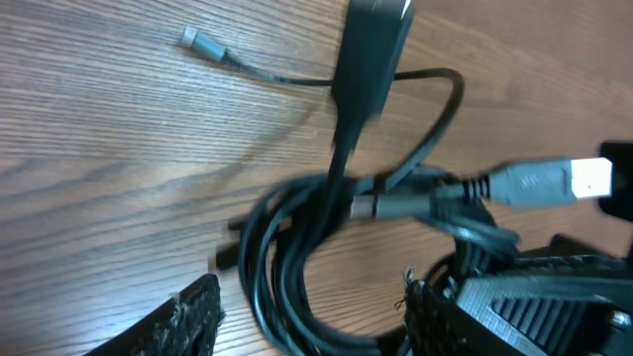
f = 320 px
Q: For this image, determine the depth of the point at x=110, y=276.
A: 22.0 cm.
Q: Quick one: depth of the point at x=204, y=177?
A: 24.3 cm.
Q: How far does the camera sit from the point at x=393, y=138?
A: 32.7 cm.
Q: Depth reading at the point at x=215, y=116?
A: 24.1 cm.
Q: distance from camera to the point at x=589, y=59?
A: 50.4 cm.
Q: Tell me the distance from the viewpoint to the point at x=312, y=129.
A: 28.2 cm.
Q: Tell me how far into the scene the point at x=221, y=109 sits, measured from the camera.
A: 24.3 cm.
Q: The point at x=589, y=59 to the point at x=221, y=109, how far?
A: 58.5 cm.
